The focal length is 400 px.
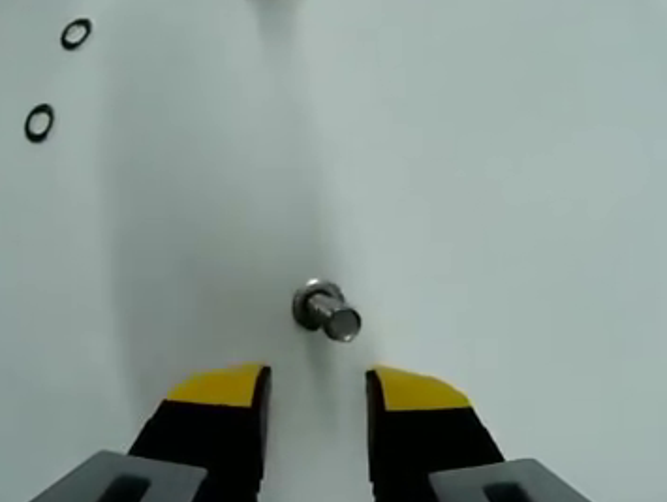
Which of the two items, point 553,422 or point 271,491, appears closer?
point 271,491

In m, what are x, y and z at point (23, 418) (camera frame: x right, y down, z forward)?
(-0.136, 0.083, 0.129)

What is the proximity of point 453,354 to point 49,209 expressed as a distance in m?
0.181

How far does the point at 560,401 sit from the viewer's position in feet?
0.548

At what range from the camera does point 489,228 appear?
165mm

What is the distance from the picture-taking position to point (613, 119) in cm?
18.5

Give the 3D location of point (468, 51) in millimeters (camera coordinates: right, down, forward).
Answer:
(69, -95, 171)

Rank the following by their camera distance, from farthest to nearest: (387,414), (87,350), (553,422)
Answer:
(553,422) → (87,350) → (387,414)

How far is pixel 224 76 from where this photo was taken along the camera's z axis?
15.3cm

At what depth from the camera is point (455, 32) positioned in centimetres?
17.1

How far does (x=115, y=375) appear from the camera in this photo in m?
0.138

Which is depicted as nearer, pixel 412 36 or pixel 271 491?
pixel 271 491

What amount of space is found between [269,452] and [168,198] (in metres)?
0.110

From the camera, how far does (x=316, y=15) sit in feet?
0.527

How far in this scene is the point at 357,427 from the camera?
0.151 metres

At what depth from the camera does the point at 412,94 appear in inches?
6.48

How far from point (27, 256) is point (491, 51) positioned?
241mm

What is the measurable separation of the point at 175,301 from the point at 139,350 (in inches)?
1.01

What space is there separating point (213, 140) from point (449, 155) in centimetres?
10.0

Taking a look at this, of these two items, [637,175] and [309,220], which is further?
[637,175]

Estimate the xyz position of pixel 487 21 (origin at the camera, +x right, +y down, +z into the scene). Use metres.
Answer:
(0.085, -0.118, 0.175)

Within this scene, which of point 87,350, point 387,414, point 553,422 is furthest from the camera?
point 553,422

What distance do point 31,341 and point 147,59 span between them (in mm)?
136
